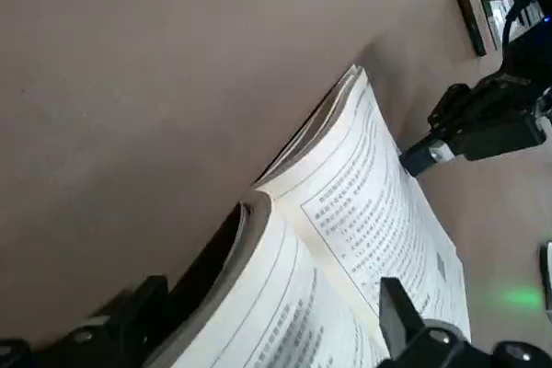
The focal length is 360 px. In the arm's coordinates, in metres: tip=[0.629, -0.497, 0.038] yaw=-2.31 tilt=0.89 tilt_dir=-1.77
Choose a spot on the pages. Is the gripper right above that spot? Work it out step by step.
Pages: at (304, 310)
Going straight down, the gripper lands at: (277, 282)
Error right in the picture ≈ 0.020 m
Error up in the picture ≈ -0.013 m
Picture right, in the arm's axes = (cos(yaw), sin(yaw)) = (cos(-2.31), sin(-2.31)) = (-0.674, -0.739)
Picture up, in the arm's axes = (-sin(yaw), cos(yaw)) = (0.739, -0.674)
Move = error right × picture right + error up × picture up = 0.020 × (-0.674, -0.739) + (-0.013) × (0.739, -0.674) = (-0.023, -0.006) m
Target = tip + move = (0.629, -0.497) + (-0.023, -0.006) = (0.606, -0.503) m
Distance to move = √((-0.023)² + (-0.006)²) = 0.024 m
Lined up (within 0.02 m)? 0.024 ≥ 0.02, so no
